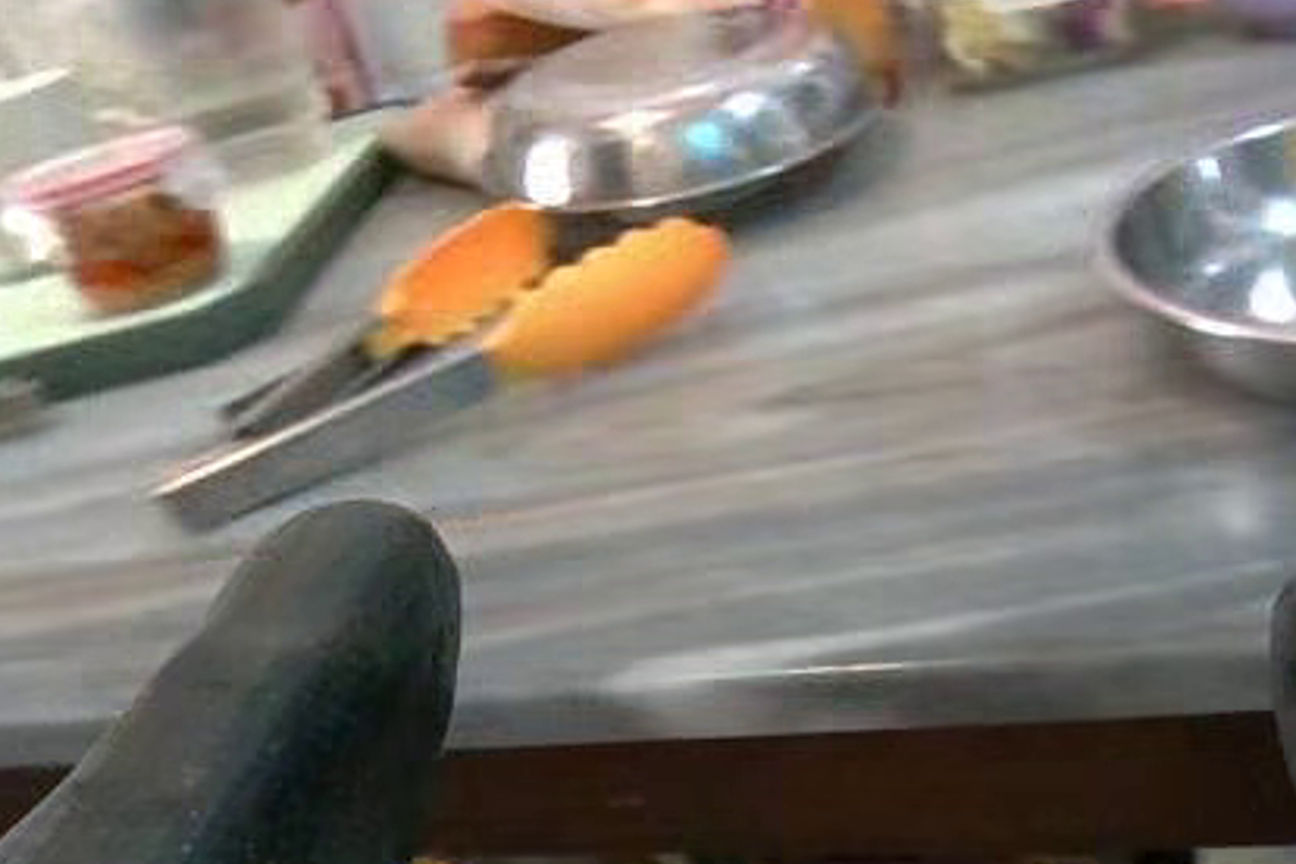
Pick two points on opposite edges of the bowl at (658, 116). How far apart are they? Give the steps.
Real size ≈ 16.7 cm
Endpoints: (492, 135), (868, 93)
Size in pixels = sqrt((868 - 492)^2 + (135 - 93)^2) = 378 px
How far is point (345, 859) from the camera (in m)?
0.077
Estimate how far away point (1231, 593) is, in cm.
26.1
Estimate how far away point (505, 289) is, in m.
0.493
